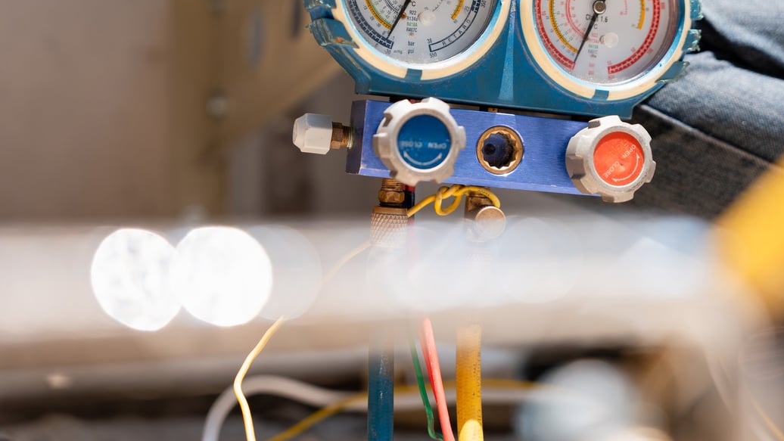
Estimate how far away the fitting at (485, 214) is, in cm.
65.8
